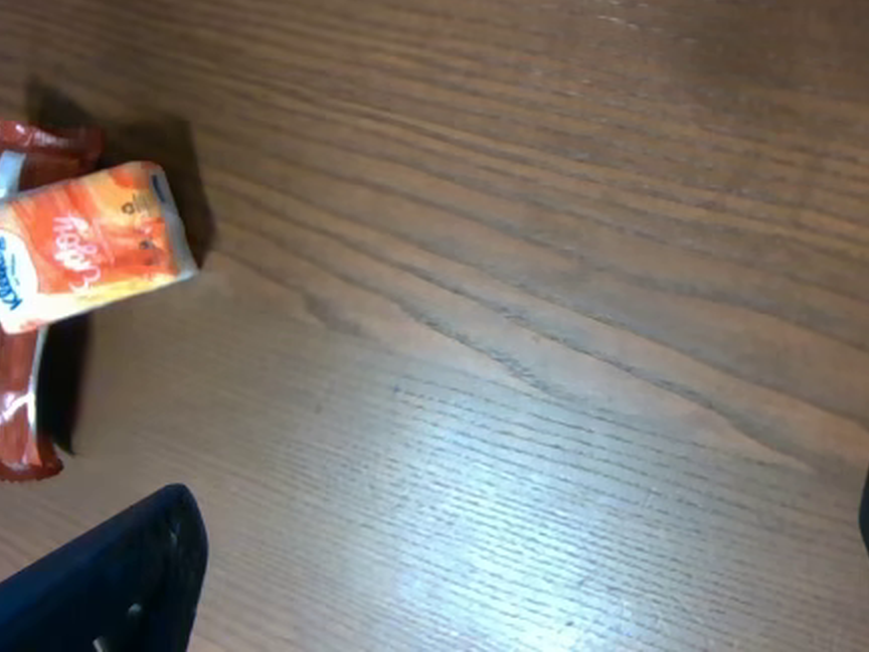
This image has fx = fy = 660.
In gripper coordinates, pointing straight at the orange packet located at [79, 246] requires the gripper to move down.
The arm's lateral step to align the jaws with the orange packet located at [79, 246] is 0.173 metres left.
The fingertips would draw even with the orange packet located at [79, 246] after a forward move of 0.167 metres.
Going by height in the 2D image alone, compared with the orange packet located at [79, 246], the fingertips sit lower.
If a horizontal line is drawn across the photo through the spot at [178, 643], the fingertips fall above it.
